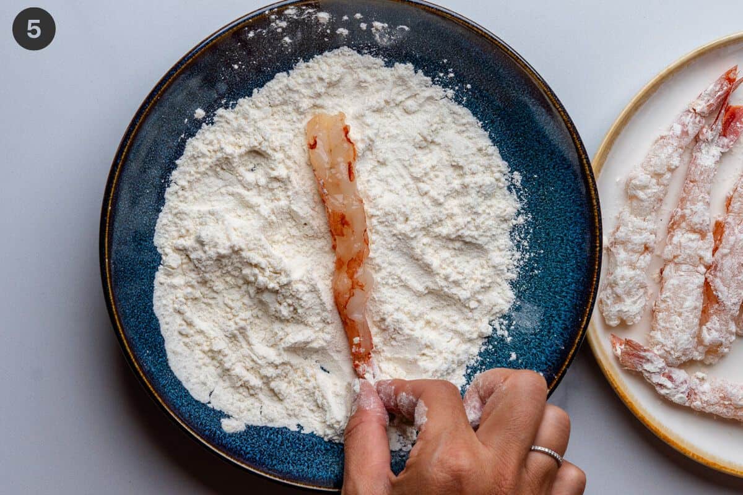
* **the flour pile - width (metres):** 0.164
* **the flour pile depth estimate (metres):** 0.423
